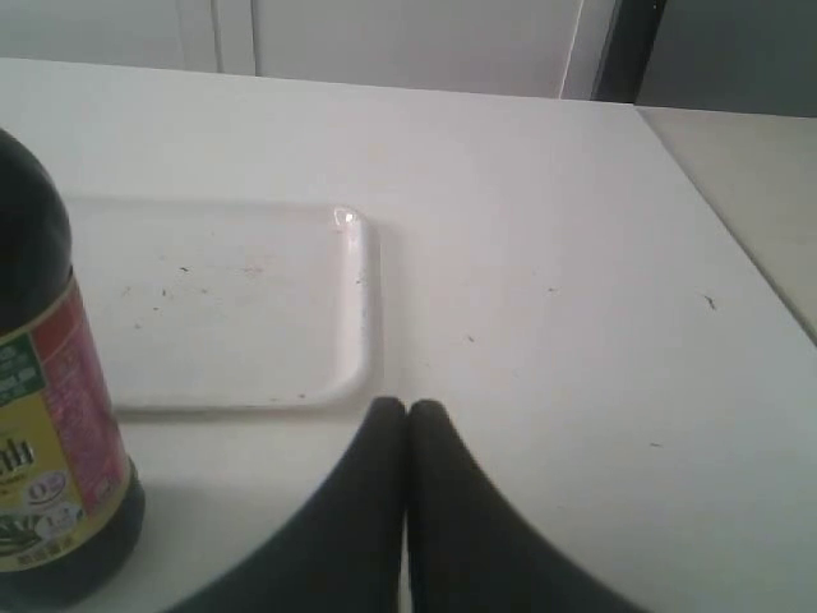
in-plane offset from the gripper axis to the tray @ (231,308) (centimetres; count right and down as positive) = [-10.1, 7.5]
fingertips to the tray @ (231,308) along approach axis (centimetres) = 24.7
